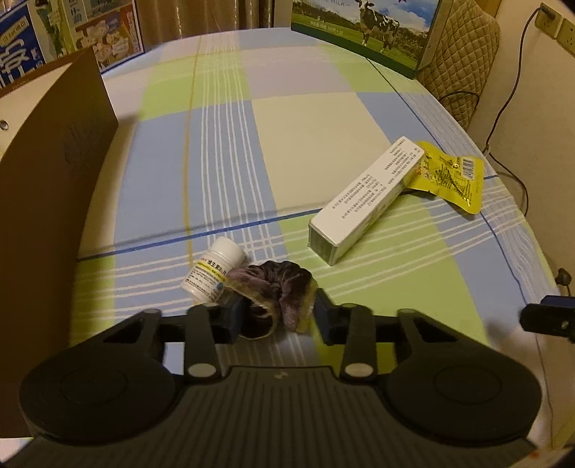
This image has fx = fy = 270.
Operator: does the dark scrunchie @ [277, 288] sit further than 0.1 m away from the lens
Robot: Yes
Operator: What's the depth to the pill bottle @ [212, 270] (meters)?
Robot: 0.169 m
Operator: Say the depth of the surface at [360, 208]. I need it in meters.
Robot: 0.181 m
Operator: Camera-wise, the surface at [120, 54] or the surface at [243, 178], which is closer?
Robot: The surface at [243, 178]
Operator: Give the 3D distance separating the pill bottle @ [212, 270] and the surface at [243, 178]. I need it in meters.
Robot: 0.102 m
